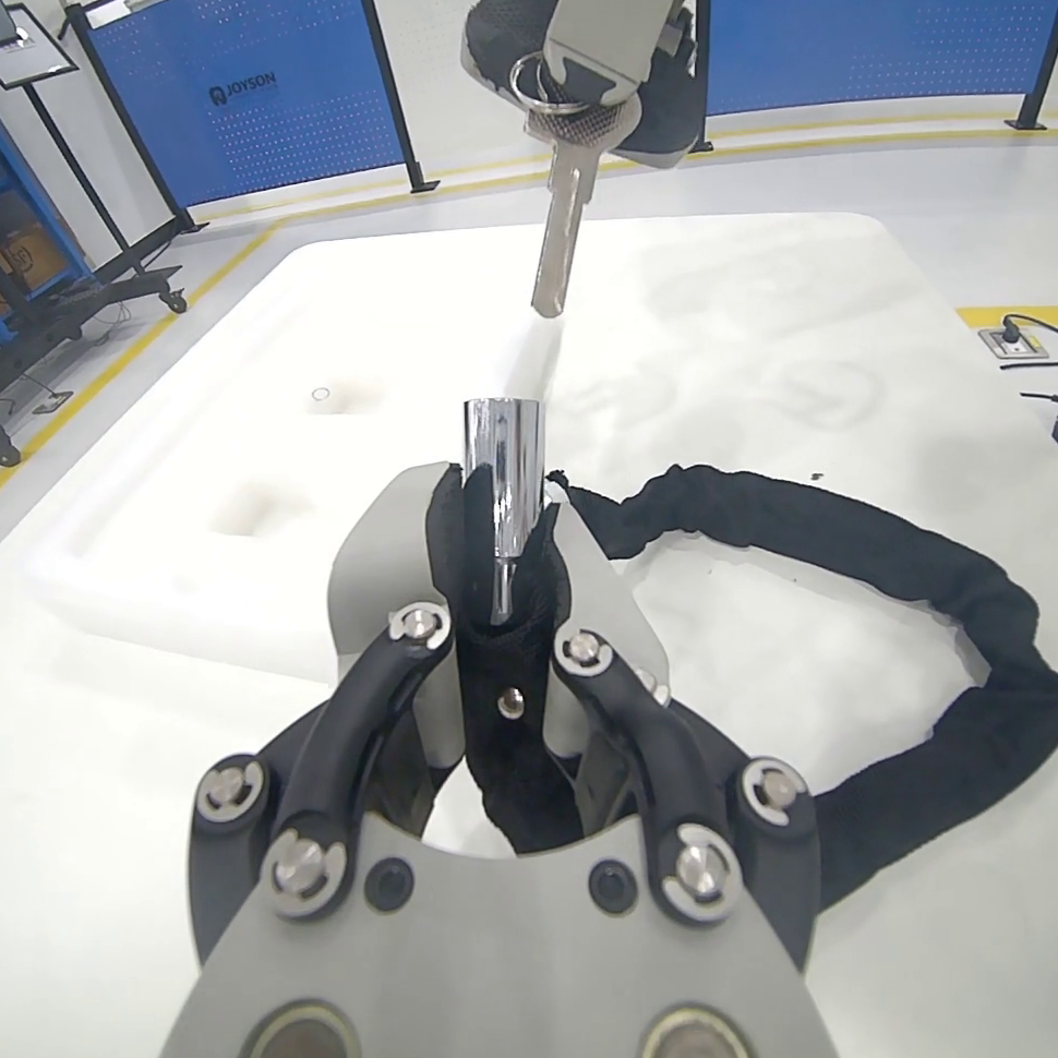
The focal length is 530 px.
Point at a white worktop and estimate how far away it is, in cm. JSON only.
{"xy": [60, 805], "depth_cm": 19.2}
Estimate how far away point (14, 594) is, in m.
0.28
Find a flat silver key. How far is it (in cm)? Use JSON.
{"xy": [560, 226], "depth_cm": 10.8}
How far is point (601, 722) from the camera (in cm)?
7.7
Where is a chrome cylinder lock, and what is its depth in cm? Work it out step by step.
Pixel: (502, 458)
Edge pixels: (502, 398), (507, 616)
Size in pixels = sqrt((507 - 502)**2 + (616 - 398)**2) = 218 px
Actual size ~ 4.9 cm
Depth = focal length * actual size / size in pixels = 530 * 4.9 / 218 = 11.9 cm
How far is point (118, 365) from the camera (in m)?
1.98
